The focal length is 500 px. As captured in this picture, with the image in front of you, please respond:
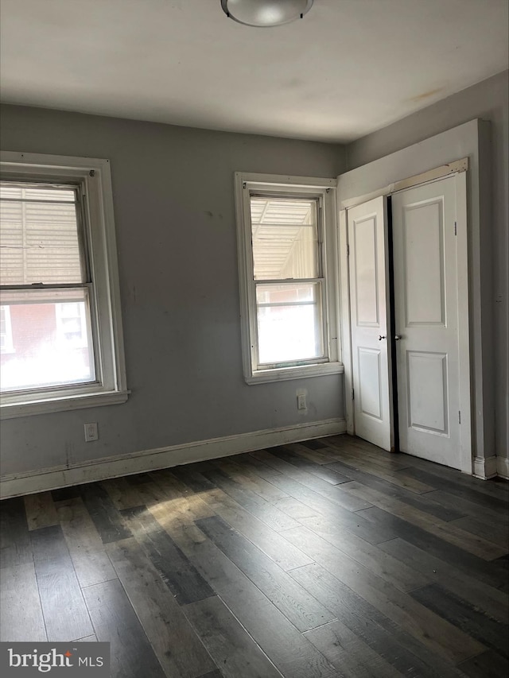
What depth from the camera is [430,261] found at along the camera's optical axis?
3600 mm

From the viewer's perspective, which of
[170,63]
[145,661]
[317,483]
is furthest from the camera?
[317,483]

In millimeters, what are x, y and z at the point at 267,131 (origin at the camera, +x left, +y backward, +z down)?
(-108, -4133, -1710)

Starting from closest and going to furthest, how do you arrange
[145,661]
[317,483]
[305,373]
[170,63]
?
1. [145,661]
2. [170,63]
3. [317,483]
4. [305,373]

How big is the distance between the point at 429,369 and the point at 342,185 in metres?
1.85

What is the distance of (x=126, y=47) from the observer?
2654 mm

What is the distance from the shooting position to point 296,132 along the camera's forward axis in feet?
13.8

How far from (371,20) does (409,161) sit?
1377 millimetres

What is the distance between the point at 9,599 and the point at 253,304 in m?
2.70

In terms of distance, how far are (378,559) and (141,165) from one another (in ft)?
10.1

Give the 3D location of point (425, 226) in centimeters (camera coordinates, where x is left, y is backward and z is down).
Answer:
(-123, -361, -81)

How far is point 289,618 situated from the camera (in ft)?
6.55

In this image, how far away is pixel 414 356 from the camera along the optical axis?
3.81 m

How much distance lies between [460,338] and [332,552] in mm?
1732

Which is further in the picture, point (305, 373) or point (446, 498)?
point (305, 373)

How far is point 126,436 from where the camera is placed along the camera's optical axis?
149 inches

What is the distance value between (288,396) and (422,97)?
2537 millimetres

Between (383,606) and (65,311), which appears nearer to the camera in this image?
(383,606)

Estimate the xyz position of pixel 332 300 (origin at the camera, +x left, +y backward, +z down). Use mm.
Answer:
(-715, -4629, -360)

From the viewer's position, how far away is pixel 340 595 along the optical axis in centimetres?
213

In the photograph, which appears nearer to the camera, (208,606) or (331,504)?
(208,606)

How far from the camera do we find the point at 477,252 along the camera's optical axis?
3.28 metres

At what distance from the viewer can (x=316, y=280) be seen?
456cm
